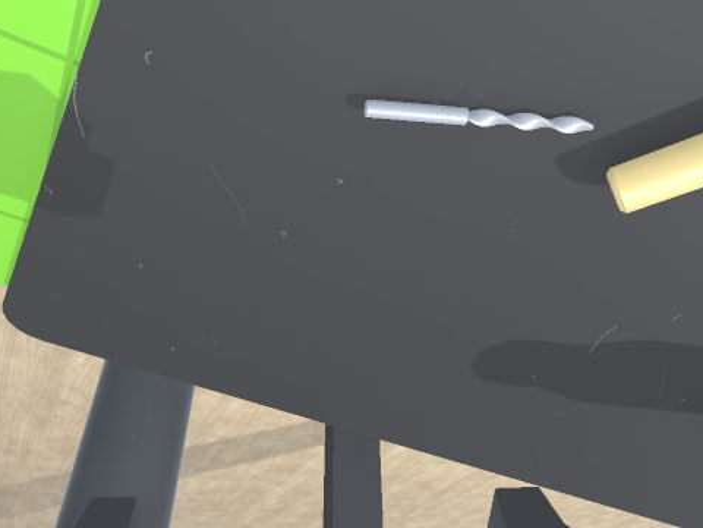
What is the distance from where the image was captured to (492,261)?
0.184 metres

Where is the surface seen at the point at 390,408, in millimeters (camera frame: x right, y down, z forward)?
(16, 61, 255)

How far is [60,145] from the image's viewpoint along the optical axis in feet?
0.486

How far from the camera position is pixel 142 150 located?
0.150 m

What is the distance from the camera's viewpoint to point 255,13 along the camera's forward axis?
0.404 ft

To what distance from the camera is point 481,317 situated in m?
0.205

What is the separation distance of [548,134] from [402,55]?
0.042 metres

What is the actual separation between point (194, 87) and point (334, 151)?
3.7 cm

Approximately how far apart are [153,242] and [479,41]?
0.106m

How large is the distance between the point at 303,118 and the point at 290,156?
12 mm

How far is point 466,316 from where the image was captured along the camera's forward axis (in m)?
0.205

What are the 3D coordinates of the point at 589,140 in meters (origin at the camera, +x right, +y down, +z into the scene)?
(0.057, -0.030, 0.149)

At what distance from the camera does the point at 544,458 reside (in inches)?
11.57

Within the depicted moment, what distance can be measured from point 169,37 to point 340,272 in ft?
0.283

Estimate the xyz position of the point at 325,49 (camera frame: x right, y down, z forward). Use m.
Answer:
(-0.006, -0.046, 0.130)

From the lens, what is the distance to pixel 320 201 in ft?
0.538

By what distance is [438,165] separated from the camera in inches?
6.09
